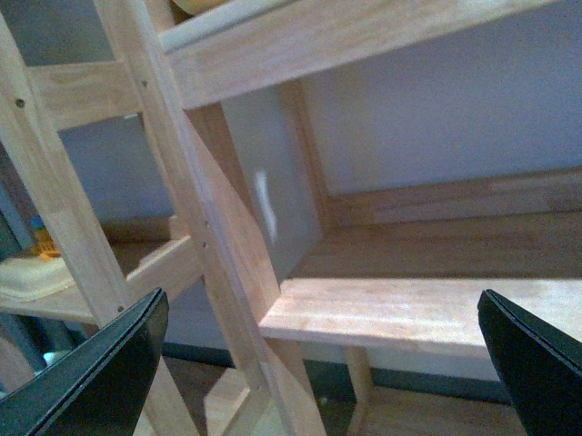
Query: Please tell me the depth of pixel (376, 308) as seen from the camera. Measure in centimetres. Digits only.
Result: 41.2
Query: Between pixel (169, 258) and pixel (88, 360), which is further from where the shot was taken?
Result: pixel (169, 258)
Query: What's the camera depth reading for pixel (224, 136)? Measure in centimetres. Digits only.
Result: 39.7
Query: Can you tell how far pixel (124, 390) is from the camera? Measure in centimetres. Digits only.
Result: 7.9
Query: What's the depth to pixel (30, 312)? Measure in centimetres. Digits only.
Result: 69.7
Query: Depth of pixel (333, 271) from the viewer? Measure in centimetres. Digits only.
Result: 51.8
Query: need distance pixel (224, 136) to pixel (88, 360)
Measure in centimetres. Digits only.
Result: 34.8
